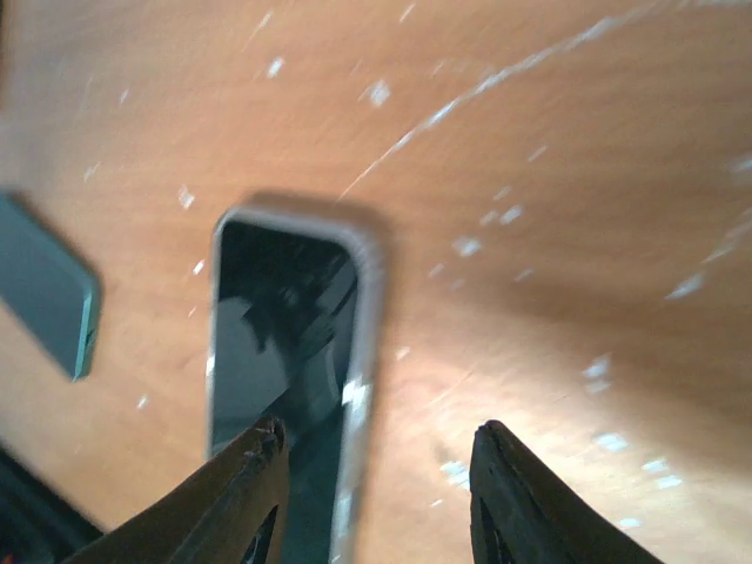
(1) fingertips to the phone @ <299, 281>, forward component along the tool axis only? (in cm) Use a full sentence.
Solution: Along where the gripper points, the separation between its tips and the phone @ <299, 281> is 7.0 cm.
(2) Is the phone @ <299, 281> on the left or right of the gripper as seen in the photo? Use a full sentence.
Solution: To grasp the phone @ <299, 281>, the jaws have to slide left.
